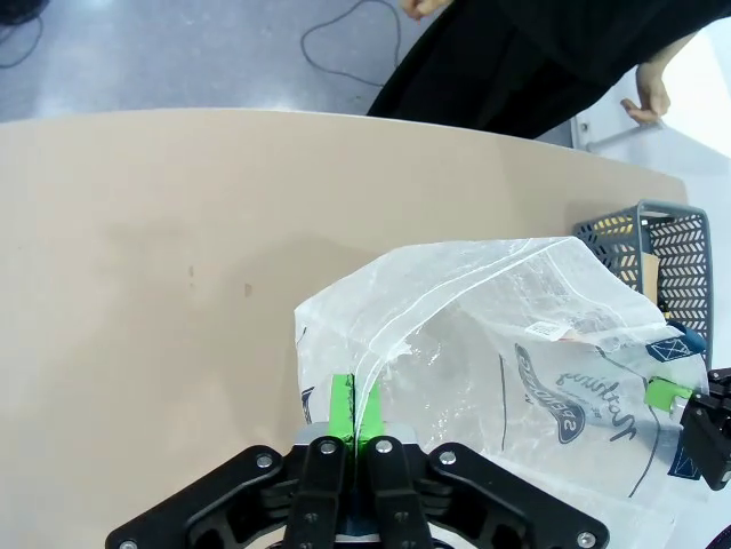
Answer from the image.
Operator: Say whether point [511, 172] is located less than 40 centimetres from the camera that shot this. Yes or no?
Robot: no
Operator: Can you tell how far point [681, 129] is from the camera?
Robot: That's 64.6 centimetres.
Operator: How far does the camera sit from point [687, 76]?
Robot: Close to 68.4 centimetres.
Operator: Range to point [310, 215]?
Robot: Point [310, 215] sits about 42.9 centimetres away.
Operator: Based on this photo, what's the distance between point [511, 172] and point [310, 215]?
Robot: Somewhere around 28.4 centimetres.
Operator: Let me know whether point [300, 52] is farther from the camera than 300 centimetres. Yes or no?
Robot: no
